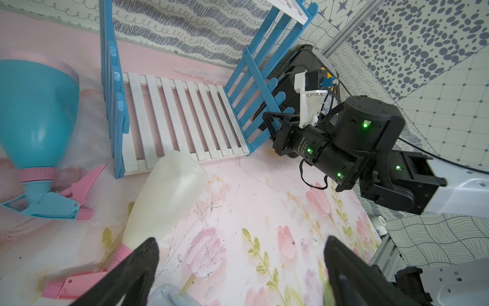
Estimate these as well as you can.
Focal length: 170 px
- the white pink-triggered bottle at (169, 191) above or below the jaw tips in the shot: above
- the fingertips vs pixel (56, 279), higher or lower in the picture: higher
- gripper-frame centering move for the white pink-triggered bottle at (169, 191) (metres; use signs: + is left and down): 0.100, 0.069
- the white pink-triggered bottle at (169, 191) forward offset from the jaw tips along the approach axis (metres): 0.126
